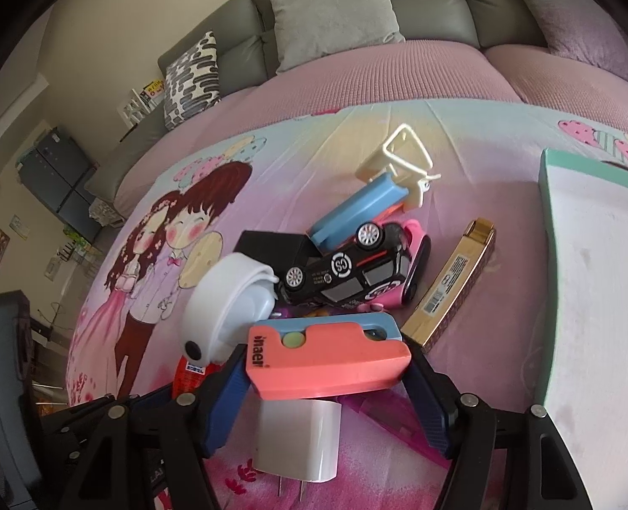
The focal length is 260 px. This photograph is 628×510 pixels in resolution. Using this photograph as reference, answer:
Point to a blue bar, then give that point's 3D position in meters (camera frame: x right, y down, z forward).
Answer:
(356, 210), at (0.024, -0.026, 0.149)

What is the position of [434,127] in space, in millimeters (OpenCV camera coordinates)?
(115, -128, 212)

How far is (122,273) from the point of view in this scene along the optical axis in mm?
326

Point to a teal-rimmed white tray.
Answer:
(552, 233)

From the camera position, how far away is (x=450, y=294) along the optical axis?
0.364 feet

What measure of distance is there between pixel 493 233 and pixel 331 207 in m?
0.122

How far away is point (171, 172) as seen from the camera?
48.1 cm

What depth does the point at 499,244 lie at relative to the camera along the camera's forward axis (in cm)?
12.7

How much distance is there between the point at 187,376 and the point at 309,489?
105 mm

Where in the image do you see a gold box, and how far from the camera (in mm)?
[454, 286], 112 mm

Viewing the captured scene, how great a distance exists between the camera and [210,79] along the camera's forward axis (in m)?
0.830

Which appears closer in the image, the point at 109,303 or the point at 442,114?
the point at 442,114

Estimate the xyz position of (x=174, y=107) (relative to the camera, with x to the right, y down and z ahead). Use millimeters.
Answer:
(-620, -675, 896)

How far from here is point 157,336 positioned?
21.0cm

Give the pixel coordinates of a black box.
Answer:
[269, 252]

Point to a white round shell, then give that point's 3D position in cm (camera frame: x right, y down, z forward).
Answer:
[231, 302], at (-3.4, 1.9, 10.2)

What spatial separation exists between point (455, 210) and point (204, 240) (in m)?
0.236

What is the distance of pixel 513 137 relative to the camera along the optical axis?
16.4cm

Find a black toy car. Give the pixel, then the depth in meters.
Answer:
(344,269), 0.118 meters

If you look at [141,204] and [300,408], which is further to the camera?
[141,204]

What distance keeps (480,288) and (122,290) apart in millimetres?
413

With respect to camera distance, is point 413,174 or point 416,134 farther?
point 416,134

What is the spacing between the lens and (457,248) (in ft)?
0.398
